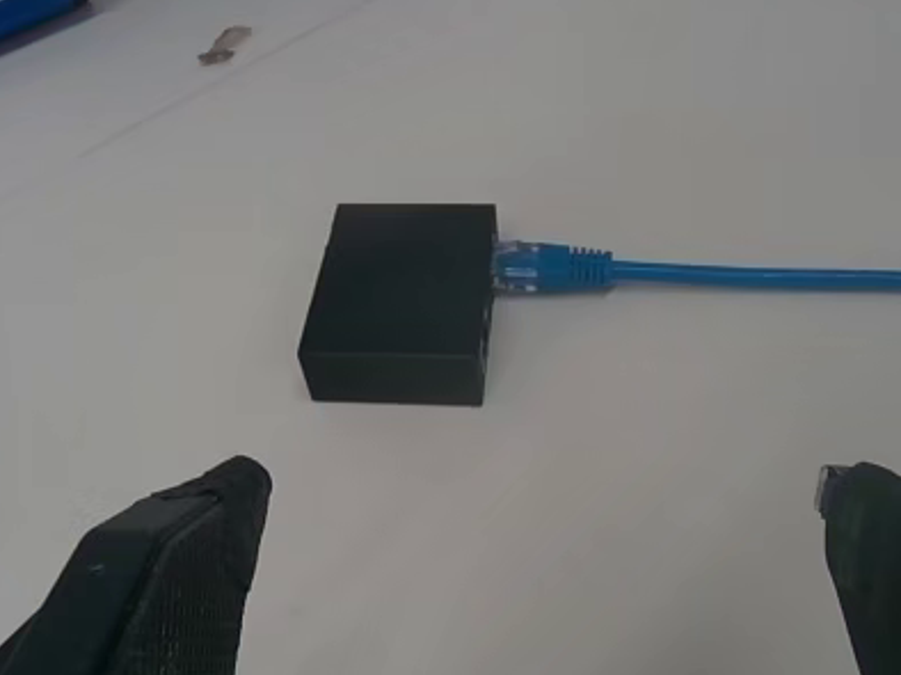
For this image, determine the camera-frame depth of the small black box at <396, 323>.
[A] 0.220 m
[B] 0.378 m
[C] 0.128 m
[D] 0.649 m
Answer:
[A]
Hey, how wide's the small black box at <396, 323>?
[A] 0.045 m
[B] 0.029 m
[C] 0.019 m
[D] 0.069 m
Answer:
[A]
